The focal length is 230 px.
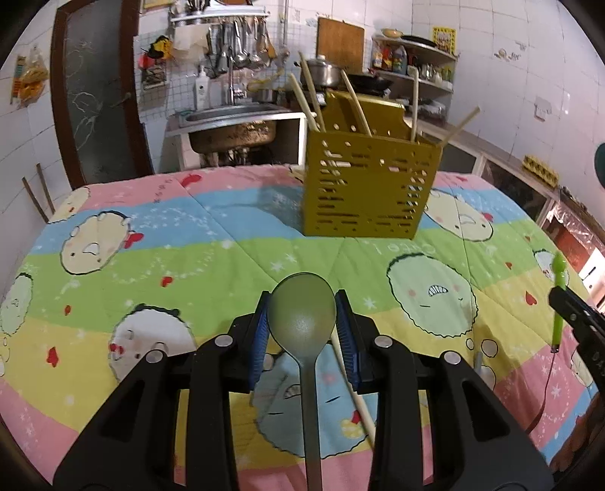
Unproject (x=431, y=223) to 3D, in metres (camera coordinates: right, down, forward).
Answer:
(0.196, -0.027, 0.316)

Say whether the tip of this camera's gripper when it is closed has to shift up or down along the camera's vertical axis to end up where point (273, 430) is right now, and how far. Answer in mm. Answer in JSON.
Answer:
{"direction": "down", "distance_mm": 99}

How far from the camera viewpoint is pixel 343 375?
0.518 ft

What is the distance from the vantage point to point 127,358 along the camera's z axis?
14.5 centimetres

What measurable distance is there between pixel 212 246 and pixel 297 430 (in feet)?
0.689

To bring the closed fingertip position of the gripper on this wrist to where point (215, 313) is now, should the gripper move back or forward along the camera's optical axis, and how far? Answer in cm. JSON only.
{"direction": "forward", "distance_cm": 6.6}

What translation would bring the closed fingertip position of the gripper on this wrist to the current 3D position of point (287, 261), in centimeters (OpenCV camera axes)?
(-1.5, -1.2, 11.8)

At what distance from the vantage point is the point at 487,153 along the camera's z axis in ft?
3.235

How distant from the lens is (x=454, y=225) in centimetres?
31.5

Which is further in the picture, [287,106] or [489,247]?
[287,106]

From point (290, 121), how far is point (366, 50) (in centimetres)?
120.3

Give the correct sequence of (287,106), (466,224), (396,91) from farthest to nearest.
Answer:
(396,91), (287,106), (466,224)

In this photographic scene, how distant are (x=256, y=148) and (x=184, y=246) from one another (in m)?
1.270

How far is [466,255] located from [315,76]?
125.9cm

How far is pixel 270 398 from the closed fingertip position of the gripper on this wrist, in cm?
8.6

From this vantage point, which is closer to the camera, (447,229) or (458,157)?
(447,229)

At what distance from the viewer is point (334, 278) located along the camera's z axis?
0.767 feet

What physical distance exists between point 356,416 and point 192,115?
4.490 ft

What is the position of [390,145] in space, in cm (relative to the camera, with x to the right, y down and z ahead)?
(9.1, -9.8, 21.5)

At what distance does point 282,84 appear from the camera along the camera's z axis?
1.313m

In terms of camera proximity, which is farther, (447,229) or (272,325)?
(447,229)

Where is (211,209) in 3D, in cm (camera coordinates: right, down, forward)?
(-12.8, -4.3, 31.0)

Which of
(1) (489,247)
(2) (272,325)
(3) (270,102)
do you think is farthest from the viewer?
(3) (270,102)

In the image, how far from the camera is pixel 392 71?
58.23 inches

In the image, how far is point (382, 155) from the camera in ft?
0.731

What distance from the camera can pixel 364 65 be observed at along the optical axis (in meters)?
1.486

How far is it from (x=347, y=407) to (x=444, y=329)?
12.2 centimetres
